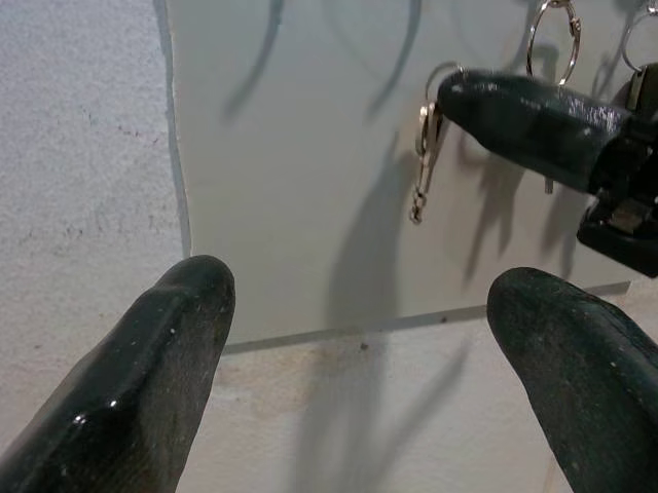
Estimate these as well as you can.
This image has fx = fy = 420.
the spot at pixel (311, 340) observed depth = 23 cm
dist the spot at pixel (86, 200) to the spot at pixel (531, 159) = 18 cm
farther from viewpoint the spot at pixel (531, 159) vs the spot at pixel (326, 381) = the spot at pixel (326, 381)
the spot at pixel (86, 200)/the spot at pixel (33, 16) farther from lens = the spot at pixel (86, 200)
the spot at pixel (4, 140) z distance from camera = 15 cm
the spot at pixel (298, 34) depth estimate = 17 cm
